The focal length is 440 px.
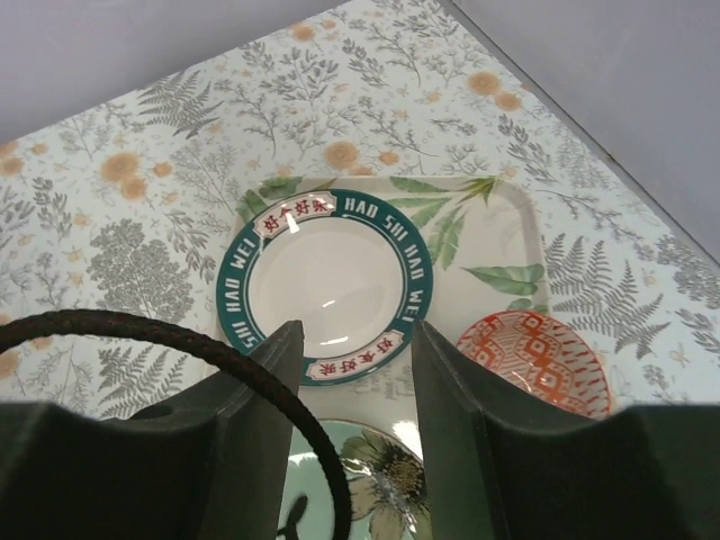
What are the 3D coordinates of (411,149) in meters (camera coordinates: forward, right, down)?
(0.504, 0.058, -0.143)

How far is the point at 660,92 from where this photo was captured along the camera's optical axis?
420mm

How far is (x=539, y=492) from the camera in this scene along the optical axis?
2.02 inches

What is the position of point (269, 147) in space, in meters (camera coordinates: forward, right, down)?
(0.519, -0.107, -0.149)

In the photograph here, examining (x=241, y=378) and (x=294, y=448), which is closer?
(x=241, y=378)

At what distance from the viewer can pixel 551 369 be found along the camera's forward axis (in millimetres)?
363

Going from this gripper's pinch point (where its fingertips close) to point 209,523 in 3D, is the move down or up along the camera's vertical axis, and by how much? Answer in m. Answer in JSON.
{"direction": "down", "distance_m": 0.018}

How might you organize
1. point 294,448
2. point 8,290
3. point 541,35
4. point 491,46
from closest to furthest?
1. point 294,448
2. point 8,290
3. point 541,35
4. point 491,46

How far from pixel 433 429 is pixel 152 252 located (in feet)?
1.44

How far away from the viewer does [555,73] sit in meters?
0.53

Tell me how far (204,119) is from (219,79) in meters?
0.07

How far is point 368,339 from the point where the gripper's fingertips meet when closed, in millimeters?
247

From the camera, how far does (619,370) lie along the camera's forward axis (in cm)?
38.4

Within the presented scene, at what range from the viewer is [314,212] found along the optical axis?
1.486 ft

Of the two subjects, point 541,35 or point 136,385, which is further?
point 541,35

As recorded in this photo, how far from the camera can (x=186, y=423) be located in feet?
0.21

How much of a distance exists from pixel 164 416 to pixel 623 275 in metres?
0.45

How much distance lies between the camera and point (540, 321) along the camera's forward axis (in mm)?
347

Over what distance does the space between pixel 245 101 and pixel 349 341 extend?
1.139 ft

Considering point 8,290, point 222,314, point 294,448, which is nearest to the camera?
point 294,448

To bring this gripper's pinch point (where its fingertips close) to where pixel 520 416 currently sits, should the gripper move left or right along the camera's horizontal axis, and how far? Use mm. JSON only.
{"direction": "right", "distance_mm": 27}

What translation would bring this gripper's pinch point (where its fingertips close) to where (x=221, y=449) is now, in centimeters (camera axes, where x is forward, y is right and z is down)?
(-8.5, -1.9, 0.6)

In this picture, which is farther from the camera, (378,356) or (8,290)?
(8,290)

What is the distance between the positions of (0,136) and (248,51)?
0.34 m

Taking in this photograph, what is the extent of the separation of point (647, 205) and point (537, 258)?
6.15 inches

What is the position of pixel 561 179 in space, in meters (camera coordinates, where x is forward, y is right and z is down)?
(0.473, 0.217, -0.103)

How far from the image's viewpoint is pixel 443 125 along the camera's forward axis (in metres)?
0.52
